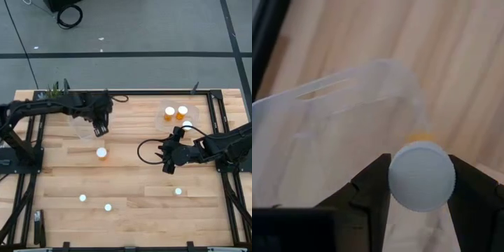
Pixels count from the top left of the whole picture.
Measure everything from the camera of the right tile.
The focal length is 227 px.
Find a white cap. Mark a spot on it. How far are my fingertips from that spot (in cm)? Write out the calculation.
Where the fingertips would meet: pixel (420, 167), depth ≈ 11.0 cm
White cap: pixel (422, 177), depth ≈ 8.6 cm
Ahead = object depth - fingertip depth = 8.6 - 11.0 = -2.4 cm
Right of the fingertips ≈ -0.1 cm
Down from the fingertips ≈ 0.0 cm
Straight-line distance = √(ahead² + right² + down²) = √((-2.4)² + (-0.1)² + 0.0²) = 2.4 cm
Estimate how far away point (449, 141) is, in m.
0.222
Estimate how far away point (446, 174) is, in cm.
8.6
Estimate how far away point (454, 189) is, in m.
0.087
